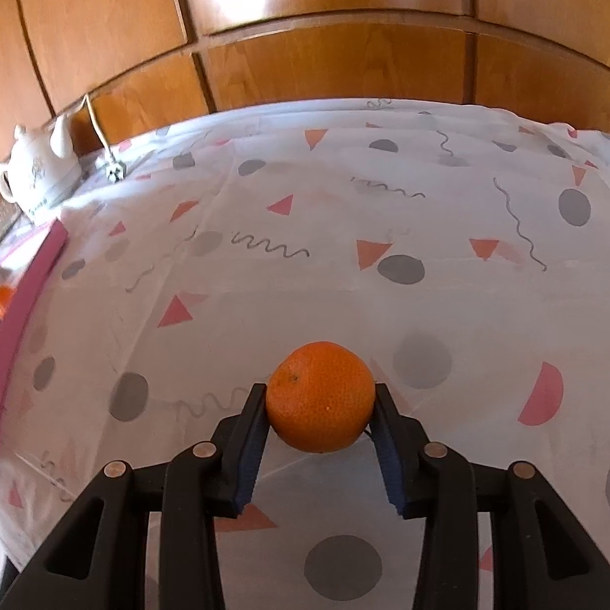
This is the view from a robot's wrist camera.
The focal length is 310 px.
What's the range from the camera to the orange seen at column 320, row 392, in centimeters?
9.6 centimeters from the camera.

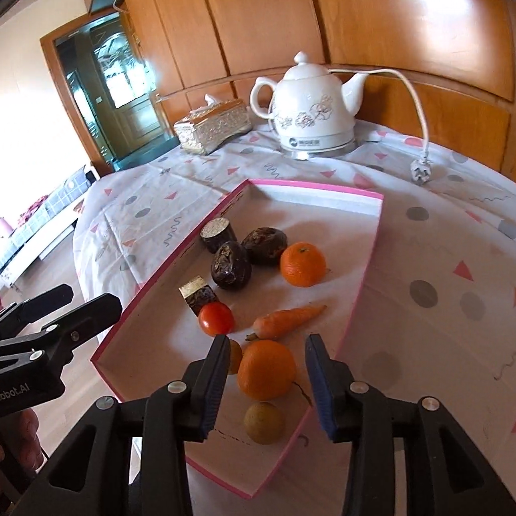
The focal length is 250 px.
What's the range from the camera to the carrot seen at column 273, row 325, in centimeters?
18.1 centimeters from the camera.

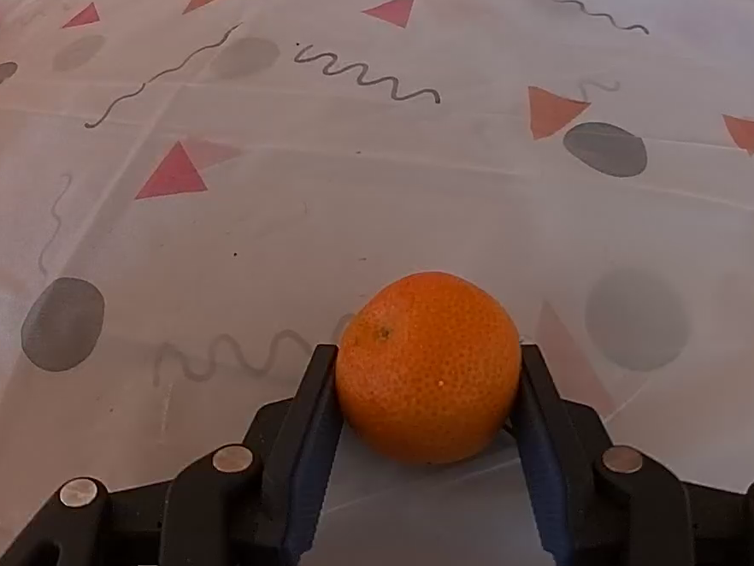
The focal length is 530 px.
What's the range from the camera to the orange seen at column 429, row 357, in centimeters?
9.6 centimeters from the camera.

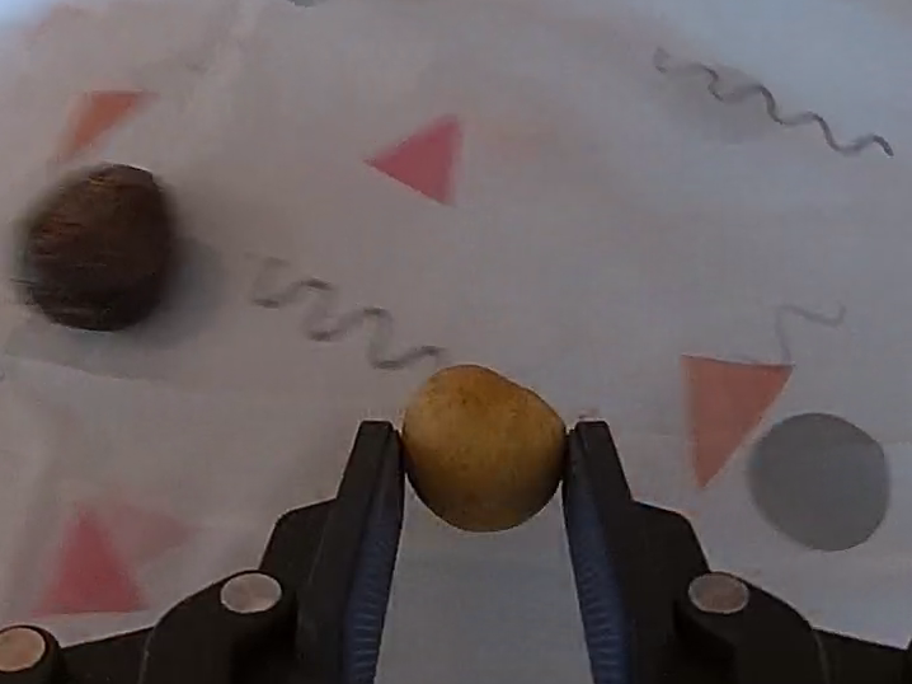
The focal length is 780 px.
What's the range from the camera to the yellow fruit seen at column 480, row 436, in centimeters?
11.2 centimeters from the camera.

